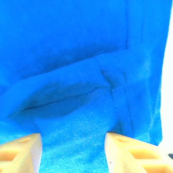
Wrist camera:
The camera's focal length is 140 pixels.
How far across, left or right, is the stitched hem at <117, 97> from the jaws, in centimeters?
2.7 centimeters right

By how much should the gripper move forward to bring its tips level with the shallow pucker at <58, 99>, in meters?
~0.005 meters

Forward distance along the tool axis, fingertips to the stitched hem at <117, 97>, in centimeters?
~0.7 centimeters

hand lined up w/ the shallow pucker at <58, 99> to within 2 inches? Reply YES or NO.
YES

